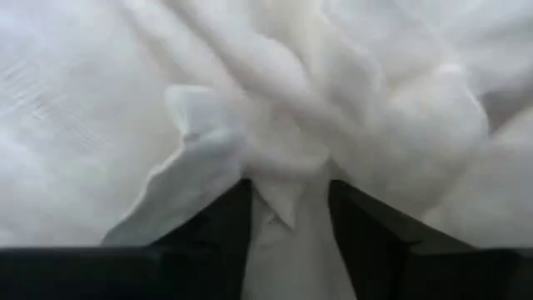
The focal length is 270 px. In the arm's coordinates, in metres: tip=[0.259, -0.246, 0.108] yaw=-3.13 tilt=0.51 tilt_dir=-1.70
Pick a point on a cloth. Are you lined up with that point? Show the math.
Cloth: at (172, 78)
Where the gripper would land: (291, 196)
Gap right in the image ≈ -0.047 m
Gap up in the image ≈ 0.046 m
Image right, in the arm's axes = (cos(yaw), sin(yaw)) = (cos(-3.13), sin(-3.13)) = (-1.000, -0.012)
Image up, in the arm's axes = (-sin(yaw), cos(yaw)) = (0.012, -1.000)
Move = gap right · image right + gap up · image up = -0.047 · (-1.000, -0.012) + 0.046 · (0.012, -1.000) = (0.048, -0.045) m
New position = tip + move = (0.259, -0.246) + (0.048, -0.045) = (0.307, -0.291) m
Distance to move = √(0.048² + (-0.045)²) = 0.066 m
Lined up (within 0.02 m)? 0.066 ≥ 0.02, so no
